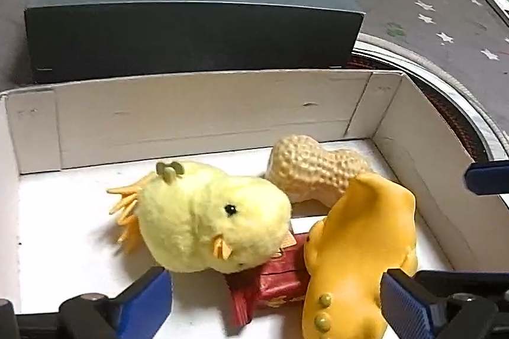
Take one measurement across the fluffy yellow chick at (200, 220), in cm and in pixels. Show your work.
Real size ≈ 5.4 cm
Edge pixels: (199, 272), (202, 162)
Size in the image = √((202 - 199)² + (272 - 162)²) = 110 px
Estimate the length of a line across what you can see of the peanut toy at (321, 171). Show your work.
Real size ≈ 3.3 cm
Edge pixels: (312, 201), (329, 148)
Size in the image = √((329 - 312)² + (201 - 148)²) = 56 px
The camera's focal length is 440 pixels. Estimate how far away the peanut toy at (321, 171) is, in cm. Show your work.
Depth = focal length × real size / size in the image = 440 × 3.3 / 56 = 25.9 cm
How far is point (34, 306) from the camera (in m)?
0.20
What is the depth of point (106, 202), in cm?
25.8
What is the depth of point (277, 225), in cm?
20.4
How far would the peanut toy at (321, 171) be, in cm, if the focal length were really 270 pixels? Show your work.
Depth = focal length × real size / size in the image = 270 × 3.3 / 56 = 15.9 cm
